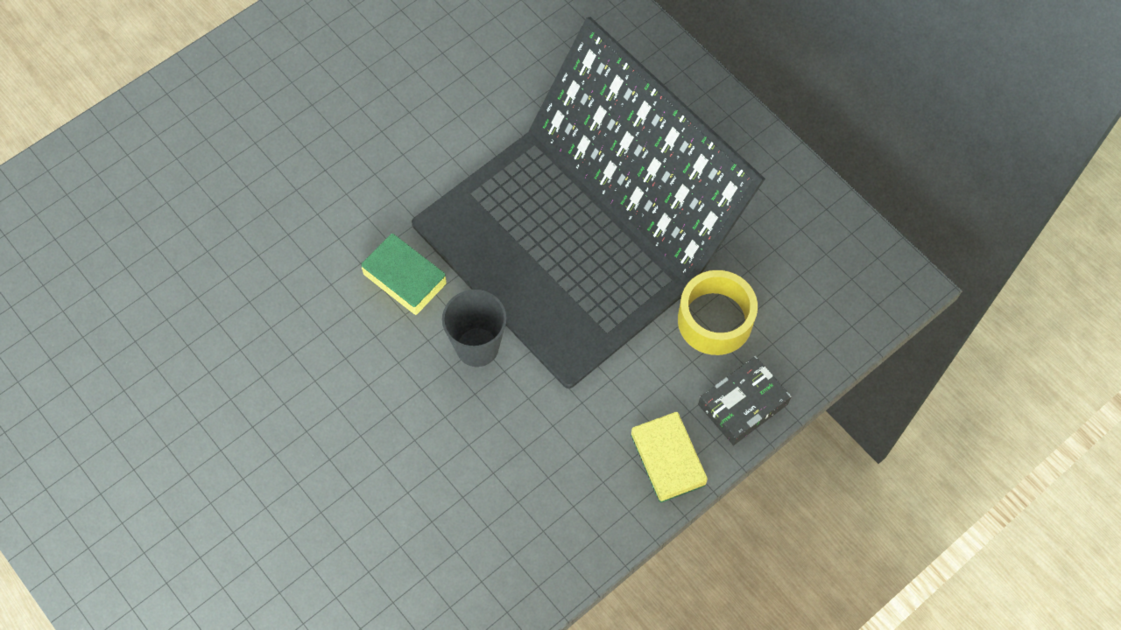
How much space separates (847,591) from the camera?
8.316 feet

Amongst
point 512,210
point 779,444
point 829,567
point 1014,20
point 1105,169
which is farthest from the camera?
point 1105,169

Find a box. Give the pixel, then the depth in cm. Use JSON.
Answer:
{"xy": [744, 400], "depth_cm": 169.3}

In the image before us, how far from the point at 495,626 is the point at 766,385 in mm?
432

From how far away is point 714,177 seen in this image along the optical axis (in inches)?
66.74

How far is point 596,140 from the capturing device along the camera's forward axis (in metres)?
1.79

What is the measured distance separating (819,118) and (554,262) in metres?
0.51

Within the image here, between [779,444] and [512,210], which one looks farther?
[512,210]

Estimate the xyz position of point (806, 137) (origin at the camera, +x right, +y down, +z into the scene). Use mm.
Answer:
(366, -265, 2101)

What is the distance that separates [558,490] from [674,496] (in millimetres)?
138

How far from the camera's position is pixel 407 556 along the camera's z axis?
1641mm

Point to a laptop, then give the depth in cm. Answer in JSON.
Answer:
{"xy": [593, 210], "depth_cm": 181.7}

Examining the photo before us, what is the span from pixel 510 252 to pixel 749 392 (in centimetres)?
35.2

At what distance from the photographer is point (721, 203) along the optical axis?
1.70m

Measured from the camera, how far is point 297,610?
5.295 feet

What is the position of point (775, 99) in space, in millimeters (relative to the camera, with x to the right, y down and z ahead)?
(321, -322, 2103)

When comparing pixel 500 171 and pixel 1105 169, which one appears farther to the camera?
pixel 1105 169

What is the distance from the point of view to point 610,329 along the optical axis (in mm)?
1748

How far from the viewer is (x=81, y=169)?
72.84 inches
